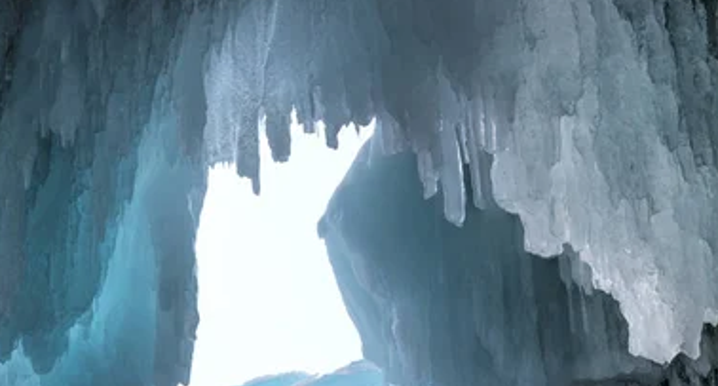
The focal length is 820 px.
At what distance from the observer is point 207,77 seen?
16.4ft

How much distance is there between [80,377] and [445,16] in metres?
4.85

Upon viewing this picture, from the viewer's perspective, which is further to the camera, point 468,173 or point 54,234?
point 468,173

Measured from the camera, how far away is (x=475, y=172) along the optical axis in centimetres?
513

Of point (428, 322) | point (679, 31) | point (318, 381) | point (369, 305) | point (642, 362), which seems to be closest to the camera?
point (679, 31)

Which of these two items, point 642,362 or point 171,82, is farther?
point 642,362

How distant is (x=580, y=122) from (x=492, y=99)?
500 mm

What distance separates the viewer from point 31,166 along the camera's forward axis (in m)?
4.87

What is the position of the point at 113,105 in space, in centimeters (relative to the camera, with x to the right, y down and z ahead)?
(-146, -52, 491)

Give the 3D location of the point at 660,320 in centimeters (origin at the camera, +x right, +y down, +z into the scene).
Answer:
(177, 75, 478)

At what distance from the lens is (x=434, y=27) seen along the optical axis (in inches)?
165

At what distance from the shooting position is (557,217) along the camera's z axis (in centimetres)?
457

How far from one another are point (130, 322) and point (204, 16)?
3252 millimetres

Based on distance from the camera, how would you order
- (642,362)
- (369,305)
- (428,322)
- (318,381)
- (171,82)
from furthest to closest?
(318,381) > (369,305) > (428,322) > (642,362) > (171,82)

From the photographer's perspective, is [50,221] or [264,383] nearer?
[50,221]

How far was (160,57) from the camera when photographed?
4.88 m

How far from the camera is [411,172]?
7755 mm

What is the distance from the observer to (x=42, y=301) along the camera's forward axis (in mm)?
5822

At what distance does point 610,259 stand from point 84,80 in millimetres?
3177

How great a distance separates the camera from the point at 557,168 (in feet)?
15.4

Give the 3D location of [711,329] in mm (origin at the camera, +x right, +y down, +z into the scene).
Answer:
(2641, 1025, 6089)

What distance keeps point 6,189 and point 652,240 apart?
12.3 ft

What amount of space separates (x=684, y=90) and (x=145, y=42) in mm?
2978
